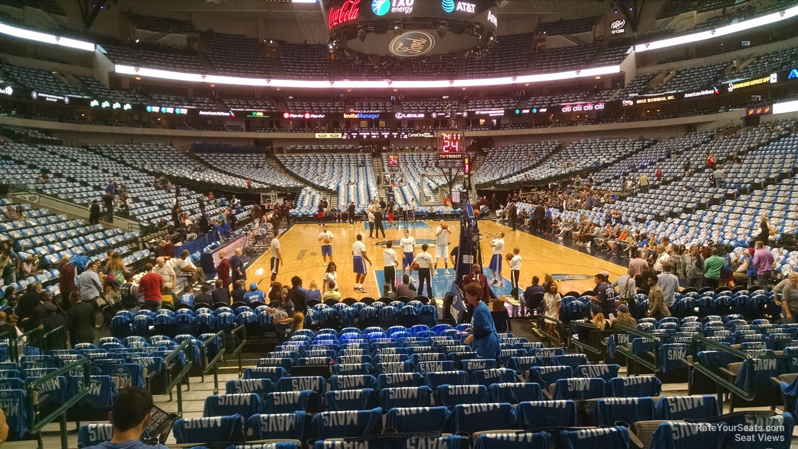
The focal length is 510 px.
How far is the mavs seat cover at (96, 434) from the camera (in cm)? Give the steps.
Endpoints: (77, 437), (112, 429)
Real size ≈ 25.7 cm
Size in the image = √((112 - 77)² + (437 - 429)²) = 36 px
Depth = focal length × real size / size in the image = 510 × 25.7 / 36 = 364.1 cm
